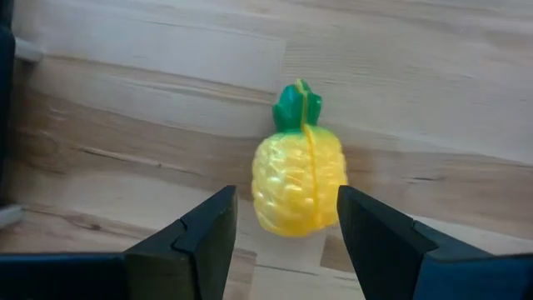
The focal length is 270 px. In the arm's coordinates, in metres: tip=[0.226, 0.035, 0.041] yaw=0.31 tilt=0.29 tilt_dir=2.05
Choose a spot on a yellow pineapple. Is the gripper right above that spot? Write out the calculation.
Yellow pineapple: at (300, 181)
Spot straight below the gripper: (292, 193)
Gap right in the picture ≈ 0.003 m
Gap up in the picture ≈ 0.005 m
Picture right, in the arm's axes = (cos(yaw), sin(yaw)) = (cos(0.31), sin(0.31)) = (0.952, 0.305)
Picture up, in the arm's axes = (-sin(yaw), cos(yaw)) = (-0.305, 0.952)
Move = gap right × picture right + gap up × picture up = 0.003 × (0.952, 0.305) + 0.005 × (-0.305, 0.952) = (0.001, 0.006) m
Goal = tip + move = (0.226, 0.035) + (0.001, 0.006) = (0.227, 0.041) m
Length of the move = √(0.001² + 0.006²) = 0.006 m
Lined up (within 0.02 m)? 0.006 < 0.02, so yes
